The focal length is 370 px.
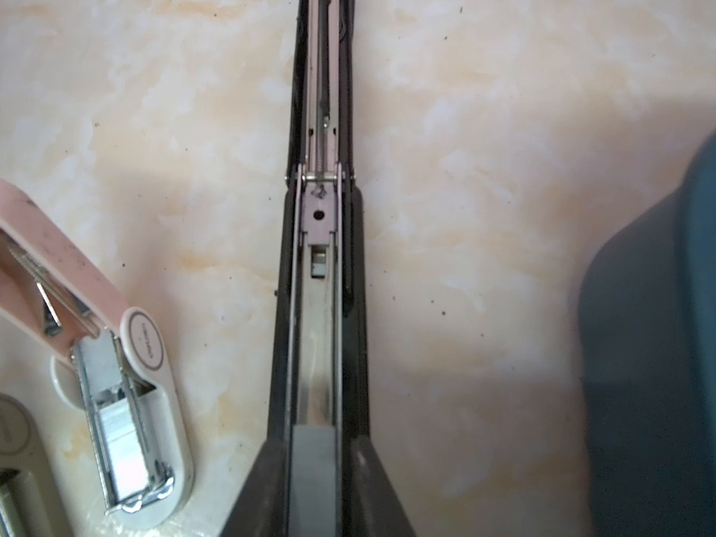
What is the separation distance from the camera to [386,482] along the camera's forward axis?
7.9cm

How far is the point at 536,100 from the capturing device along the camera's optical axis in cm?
16.7

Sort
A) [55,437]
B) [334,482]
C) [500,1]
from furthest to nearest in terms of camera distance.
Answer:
[500,1]
[55,437]
[334,482]

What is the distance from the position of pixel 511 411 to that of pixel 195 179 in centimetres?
15.1

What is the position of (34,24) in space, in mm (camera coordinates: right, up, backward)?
(-181, 128, -178)

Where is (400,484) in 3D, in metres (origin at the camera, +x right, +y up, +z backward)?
(0.013, -0.067, -0.128)

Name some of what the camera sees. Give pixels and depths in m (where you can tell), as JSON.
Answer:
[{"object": "black stapler", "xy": [323, 93]}, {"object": "pink stapler", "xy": [32, 246], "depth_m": 0.086}, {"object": "grey staple strip", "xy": [312, 480]}]

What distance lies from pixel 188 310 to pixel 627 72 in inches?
8.27

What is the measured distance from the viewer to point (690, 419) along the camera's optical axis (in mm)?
80

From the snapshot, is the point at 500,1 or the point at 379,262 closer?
the point at 379,262

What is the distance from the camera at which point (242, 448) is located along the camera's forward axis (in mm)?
129

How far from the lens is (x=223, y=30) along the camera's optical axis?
0.581ft

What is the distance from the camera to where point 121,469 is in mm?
111

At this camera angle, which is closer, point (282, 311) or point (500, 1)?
point (282, 311)

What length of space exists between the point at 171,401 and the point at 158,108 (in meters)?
0.13

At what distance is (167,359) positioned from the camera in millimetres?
132

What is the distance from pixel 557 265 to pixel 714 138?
2.58 inches

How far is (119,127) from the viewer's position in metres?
0.16
